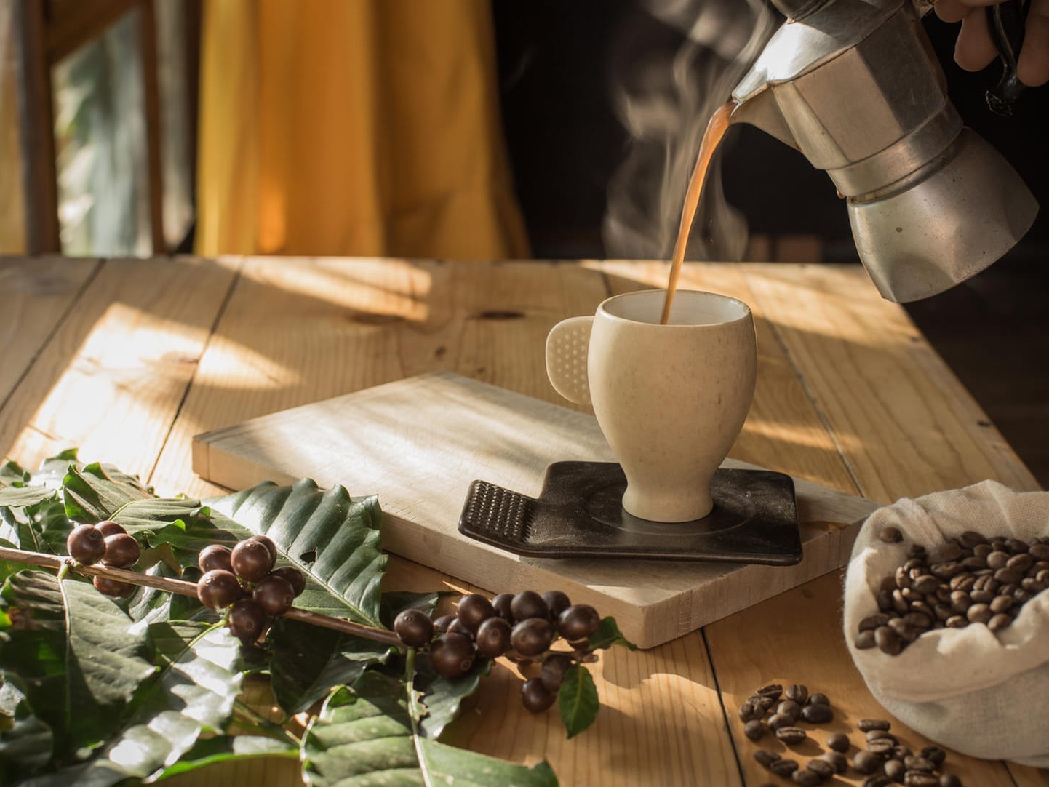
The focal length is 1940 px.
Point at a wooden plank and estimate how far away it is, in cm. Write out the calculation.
Location: (517, 457)
Edge pixels: (198, 434), (836, 568)
Size in pixels = sqrt((836 - 198)^2 + (568 - 434)^2) = 652 px
True size ≈ 29.8 cm
Distance = focal length * true size / size in pixels = 1940 * 29.8 / 652 = 88.7 cm
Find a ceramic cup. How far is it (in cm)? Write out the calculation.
Location: (663, 391)
Edge pixels: (637, 293), (690, 519)
Size in pixels = sqrt((690 - 637)^2 + (519 - 293)^2) = 232 px
True size ≈ 9.4 cm
Distance = focal length * true size / size in pixels = 1940 * 9.4 / 232 = 78.6 cm
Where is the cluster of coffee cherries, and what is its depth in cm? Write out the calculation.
Location: (506, 636)
Edge pixels: (394, 631), (587, 641)
Size in pixels = sqrt((587 - 394)^2 + (641 - 631)^2) = 193 px
True size ≈ 6.8 cm
Distance = focal length * true size / size in pixels = 1940 * 6.8 / 193 = 68.4 cm
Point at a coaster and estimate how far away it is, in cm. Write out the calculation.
Location: (623, 534)
Edge pixels: (464, 515), (796, 524)
Size in pixels = sqrt((796 - 464)^2 + (524 - 515)^2) = 332 px
True size ≈ 13.8 cm
Distance = focal length * true size / size in pixels = 1940 * 13.8 / 332 = 80.6 cm
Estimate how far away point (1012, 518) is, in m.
0.735
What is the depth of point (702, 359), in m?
0.774
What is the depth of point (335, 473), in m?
0.878
